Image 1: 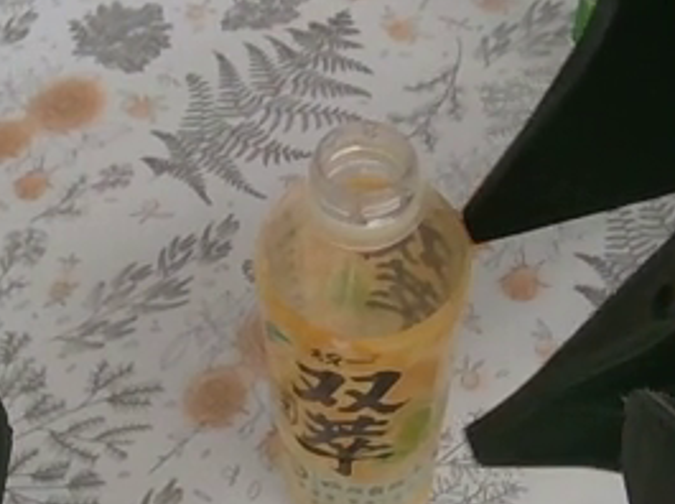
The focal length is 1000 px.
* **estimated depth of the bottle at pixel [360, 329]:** 26.7 cm
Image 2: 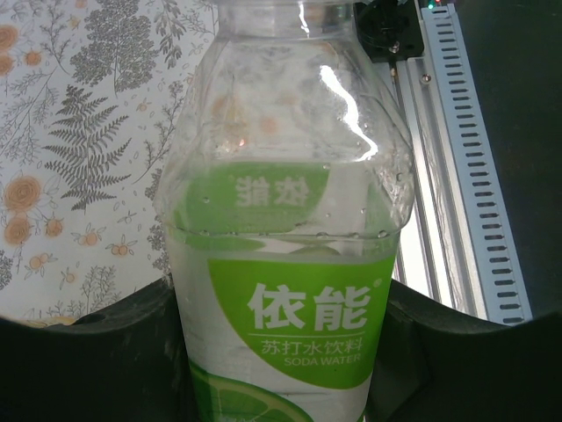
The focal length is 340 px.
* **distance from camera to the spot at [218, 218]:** 6.8 cm
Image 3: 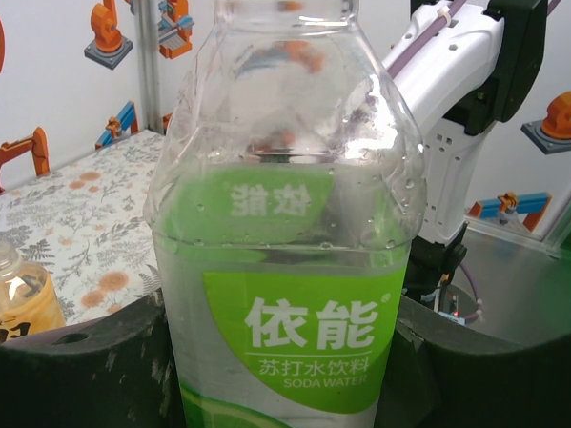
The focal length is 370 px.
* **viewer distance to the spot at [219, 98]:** 7.8 cm
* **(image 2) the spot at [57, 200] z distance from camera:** 36.5 cm
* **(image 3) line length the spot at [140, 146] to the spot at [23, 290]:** 68.1 cm
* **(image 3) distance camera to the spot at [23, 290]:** 29.9 cm
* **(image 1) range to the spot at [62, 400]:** 44.7 cm
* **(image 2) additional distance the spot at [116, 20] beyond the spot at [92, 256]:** 7.8 cm
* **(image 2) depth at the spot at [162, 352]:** 7.9 cm
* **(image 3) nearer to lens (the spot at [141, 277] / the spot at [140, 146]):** the spot at [141, 277]
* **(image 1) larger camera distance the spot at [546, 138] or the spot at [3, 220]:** the spot at [3, 220]
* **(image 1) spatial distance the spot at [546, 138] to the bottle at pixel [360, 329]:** 8.4 cm
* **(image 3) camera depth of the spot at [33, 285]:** 30.5 cm
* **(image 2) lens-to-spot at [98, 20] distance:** 42.7 cm
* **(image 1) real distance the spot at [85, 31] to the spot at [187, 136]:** 10.8 cm
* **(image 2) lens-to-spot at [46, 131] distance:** 38.8 cm
